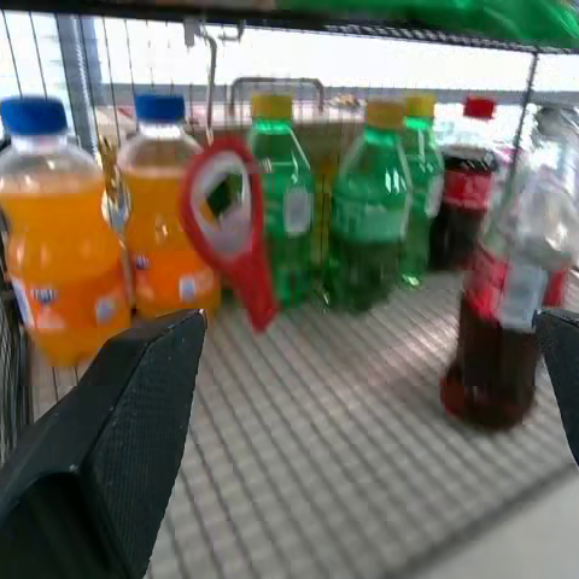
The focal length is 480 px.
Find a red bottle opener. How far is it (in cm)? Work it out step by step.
Location: (226, 238)
Opposite edges: (190, 240), (263, 231)
Apparent size = √((263 - 190)² + (240 - 231)²) = 74 px
True size ≈ 3.3 cm
Depth = focal length · true size / apparent size = 480 · 3.3 / 74 = 21.4 cm
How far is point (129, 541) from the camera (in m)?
0.065
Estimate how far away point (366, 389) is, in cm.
30.5
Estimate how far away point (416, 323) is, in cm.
37.9
